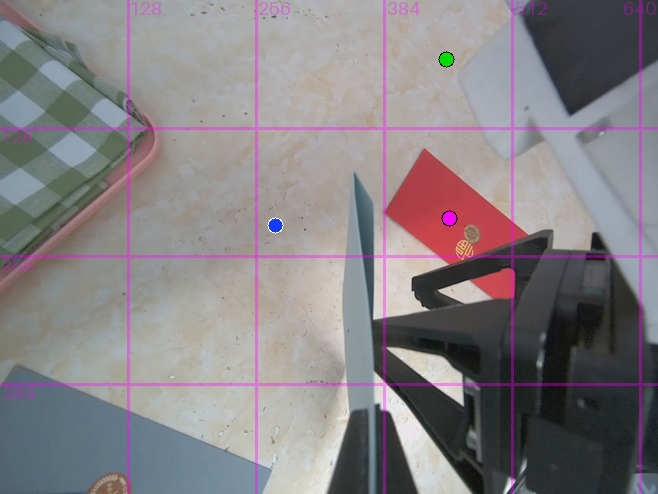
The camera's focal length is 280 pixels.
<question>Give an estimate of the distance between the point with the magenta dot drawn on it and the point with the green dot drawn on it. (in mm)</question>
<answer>236 mm</answer>
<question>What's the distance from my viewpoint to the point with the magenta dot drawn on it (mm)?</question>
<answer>340 mm</answer>
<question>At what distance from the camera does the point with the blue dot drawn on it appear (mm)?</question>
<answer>304 mm</answer>
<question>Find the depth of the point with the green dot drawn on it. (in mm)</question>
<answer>404 mm</answer>
